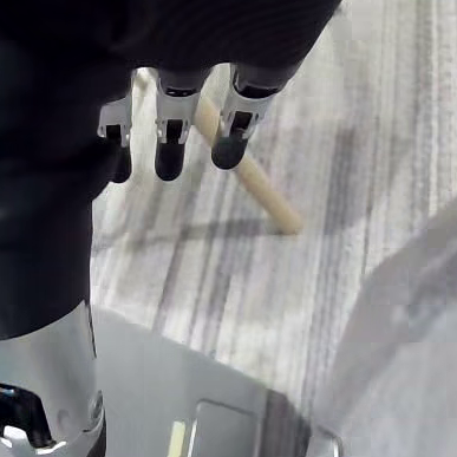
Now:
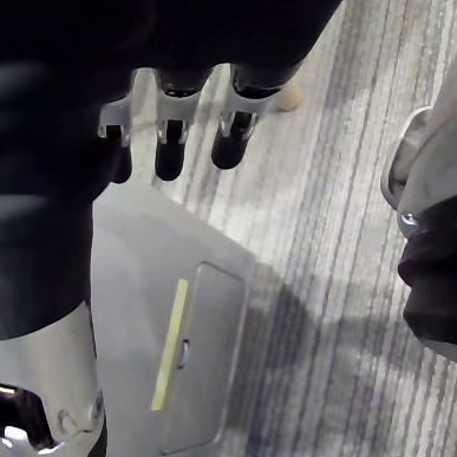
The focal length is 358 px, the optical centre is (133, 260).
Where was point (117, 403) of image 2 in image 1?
out of view
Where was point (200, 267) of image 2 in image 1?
[198, 406]
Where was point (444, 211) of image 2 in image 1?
moved
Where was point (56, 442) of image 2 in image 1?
on the gripper
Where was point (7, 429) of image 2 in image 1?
on the gripper
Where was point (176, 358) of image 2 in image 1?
out of view
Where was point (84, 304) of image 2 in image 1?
on the gripper
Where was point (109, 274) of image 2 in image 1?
hidden
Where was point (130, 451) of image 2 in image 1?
out of view
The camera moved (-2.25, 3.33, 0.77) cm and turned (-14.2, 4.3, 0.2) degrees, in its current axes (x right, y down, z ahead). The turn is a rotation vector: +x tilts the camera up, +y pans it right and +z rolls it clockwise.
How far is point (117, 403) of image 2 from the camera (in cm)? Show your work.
In image 1: out of view, so can't triangulate
Depth ~ 21.6 cm
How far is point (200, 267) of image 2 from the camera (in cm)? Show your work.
In image 1: (198, 406)
Lens distortion: small
With the camera's turn undone = (198, 406) rotated by (14.2, -4.3, -0.2) degrees = (167, 309)
Disparity in y = 309 - 267 = 42 px
Pixels from centre = 309 - 260 = 49 px
Depth = (focal length * move down - pixels from centre * move ahead) / disparity = (358 * 3.33 - 49 * 0.77) / 42 = (1192.14 - 37.73) / 42 = 1154.41 / 42 = 27.5 cm
